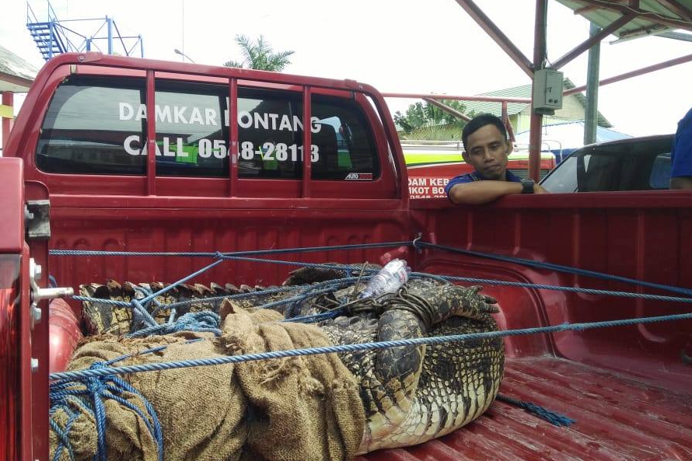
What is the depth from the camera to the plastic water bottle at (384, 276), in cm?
215.0
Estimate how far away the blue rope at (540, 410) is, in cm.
187.2
